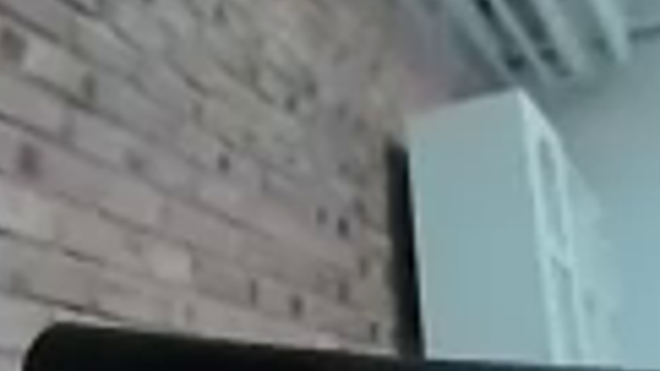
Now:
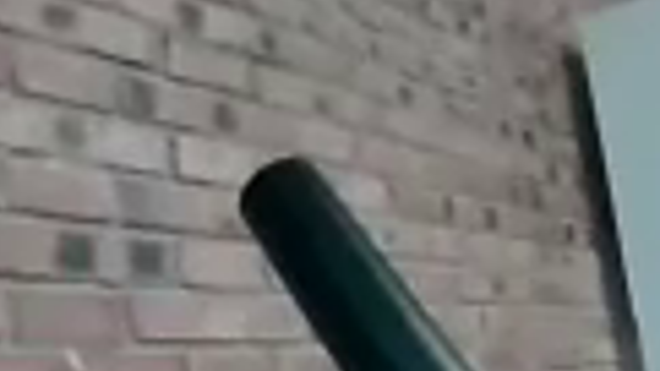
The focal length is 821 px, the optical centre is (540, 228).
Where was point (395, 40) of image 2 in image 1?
[220, 106]
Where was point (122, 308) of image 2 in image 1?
out of view
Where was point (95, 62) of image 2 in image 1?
out of view
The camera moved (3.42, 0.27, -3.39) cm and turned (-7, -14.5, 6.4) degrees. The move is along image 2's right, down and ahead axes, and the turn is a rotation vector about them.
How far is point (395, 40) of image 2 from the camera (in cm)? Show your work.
Match in image 1: (220, 106)
Lens distortion: too large to triangulate
Depth by eye ≈ 125.7 cm
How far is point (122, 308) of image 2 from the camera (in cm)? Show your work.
Match in image 1: out of view, so can't triangulate
Depth by eye ≈ 74.5 cm
